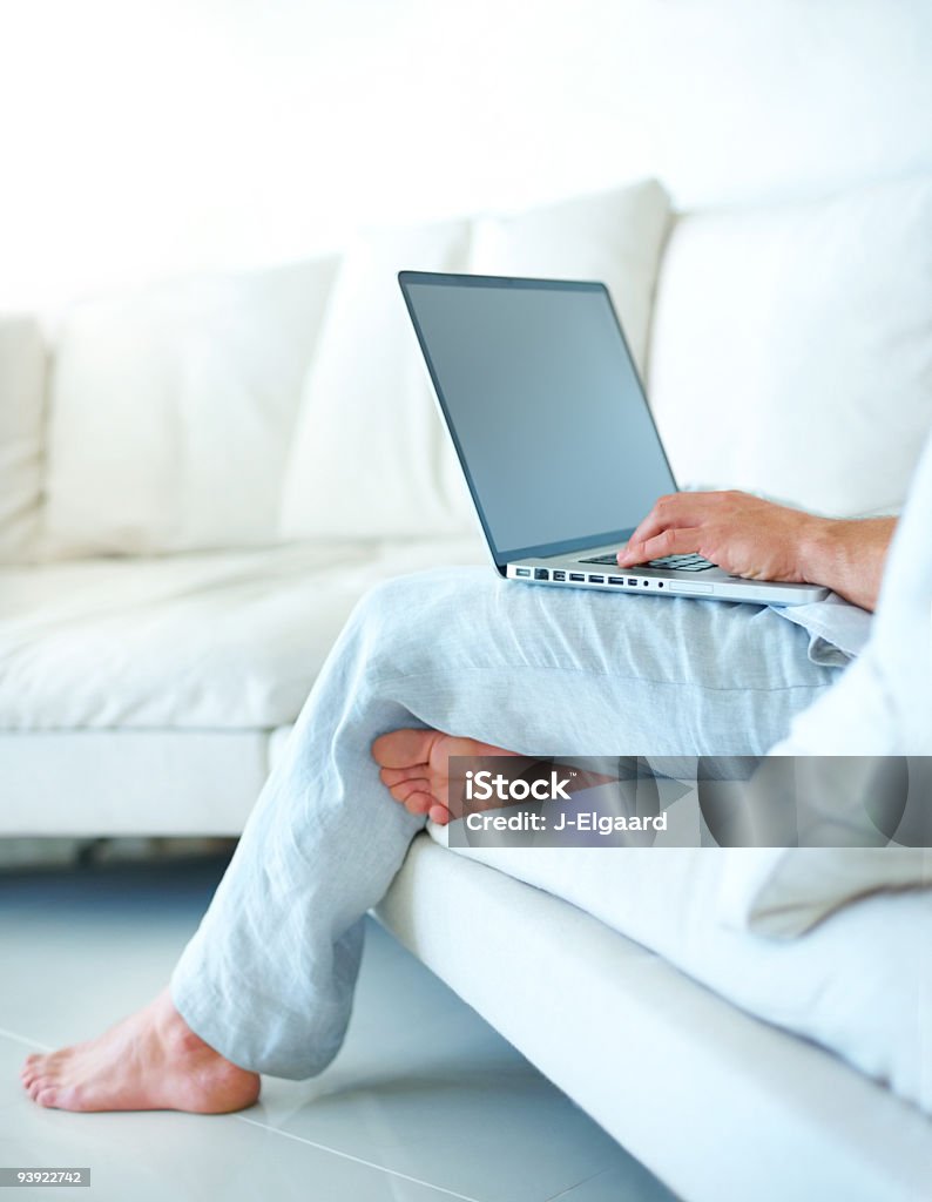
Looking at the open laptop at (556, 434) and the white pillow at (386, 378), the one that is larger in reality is the white pillow.
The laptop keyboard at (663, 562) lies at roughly 180 centimeters from the camera.
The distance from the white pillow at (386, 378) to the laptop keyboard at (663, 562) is 132 centimeters.
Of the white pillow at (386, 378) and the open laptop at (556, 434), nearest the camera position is the open laptop.
